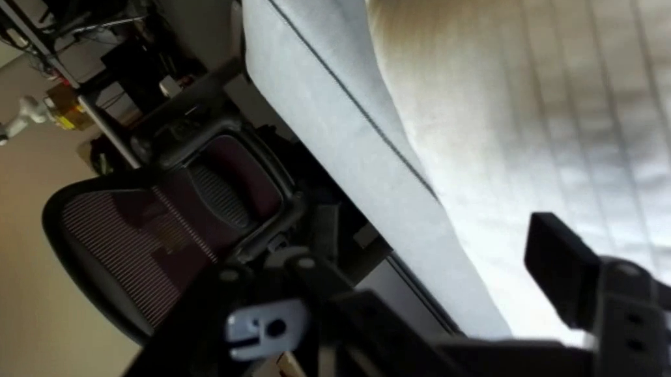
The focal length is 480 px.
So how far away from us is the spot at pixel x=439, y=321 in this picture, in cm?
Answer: 126.2 cm
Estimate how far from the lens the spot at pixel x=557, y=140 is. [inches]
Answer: 6.7 in
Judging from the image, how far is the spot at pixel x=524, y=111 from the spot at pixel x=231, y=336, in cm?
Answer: 13.3 cm
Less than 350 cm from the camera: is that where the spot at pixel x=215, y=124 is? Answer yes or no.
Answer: Yes
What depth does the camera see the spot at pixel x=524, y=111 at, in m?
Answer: 0.178 m
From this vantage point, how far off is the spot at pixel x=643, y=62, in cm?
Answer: 13.7 cm
